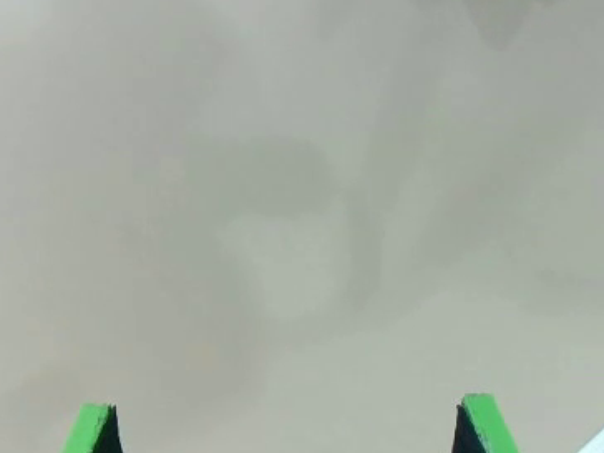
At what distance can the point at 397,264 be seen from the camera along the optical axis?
29.1cm

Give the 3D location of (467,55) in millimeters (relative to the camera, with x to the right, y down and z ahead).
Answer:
(83, -86, 287)

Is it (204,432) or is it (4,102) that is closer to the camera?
(4,102)

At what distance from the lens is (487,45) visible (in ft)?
0.944

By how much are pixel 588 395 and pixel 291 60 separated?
245 millimetres

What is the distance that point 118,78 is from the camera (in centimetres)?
27.0

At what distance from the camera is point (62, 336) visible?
0.906 ft

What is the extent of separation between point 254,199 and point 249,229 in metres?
0.014

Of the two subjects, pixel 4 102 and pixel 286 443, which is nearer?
pixel 4 102

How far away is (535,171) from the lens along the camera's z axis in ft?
0.969

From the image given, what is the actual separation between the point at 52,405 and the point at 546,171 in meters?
0.281

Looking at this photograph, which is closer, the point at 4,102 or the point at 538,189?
the point at 4,102

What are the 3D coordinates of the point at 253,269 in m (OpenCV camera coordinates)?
(-0.023, 0.020, 0.284)

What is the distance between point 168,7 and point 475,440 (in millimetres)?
236

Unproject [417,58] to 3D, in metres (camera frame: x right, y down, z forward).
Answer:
(0.057, -0.082, 0.284)

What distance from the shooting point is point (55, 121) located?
0.881ft

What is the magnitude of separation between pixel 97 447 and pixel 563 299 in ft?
0.861

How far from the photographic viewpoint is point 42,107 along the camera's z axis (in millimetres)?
267

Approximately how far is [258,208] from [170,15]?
102 millimetres

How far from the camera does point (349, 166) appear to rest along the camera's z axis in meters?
0.285

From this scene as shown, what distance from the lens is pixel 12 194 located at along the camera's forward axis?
26.9 centimetres
